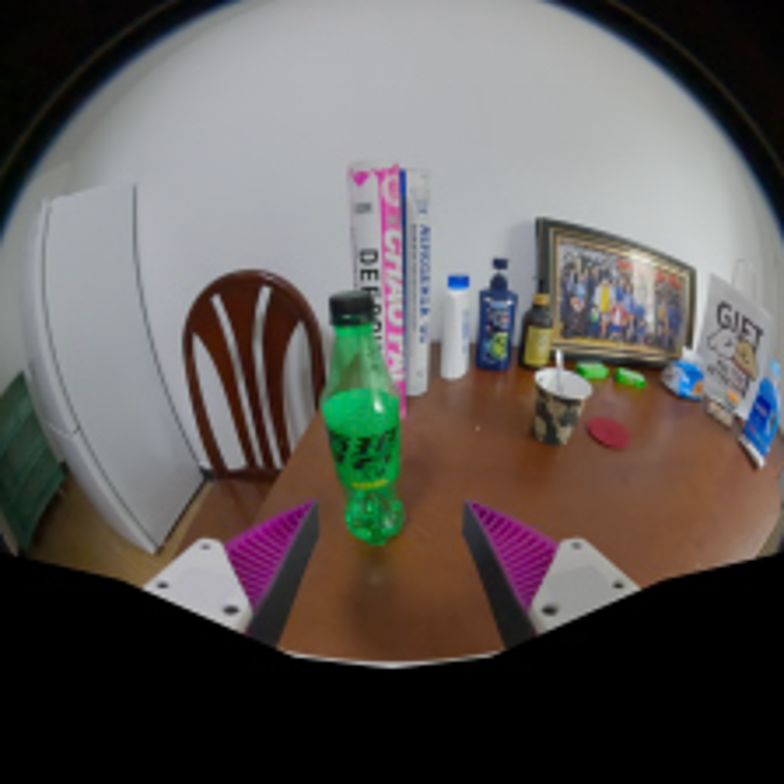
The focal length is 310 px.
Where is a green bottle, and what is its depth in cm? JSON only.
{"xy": [362, 404], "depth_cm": 21.5}
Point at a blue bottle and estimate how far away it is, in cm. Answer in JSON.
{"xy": [495, 302], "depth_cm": 57.0}
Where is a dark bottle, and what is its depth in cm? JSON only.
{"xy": [537, 323], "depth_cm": 59.2}
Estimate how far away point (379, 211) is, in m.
0.332
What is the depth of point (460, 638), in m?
0.195
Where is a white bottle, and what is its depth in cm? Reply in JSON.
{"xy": [456, 334], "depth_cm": 57.4}
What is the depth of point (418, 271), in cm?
45.4
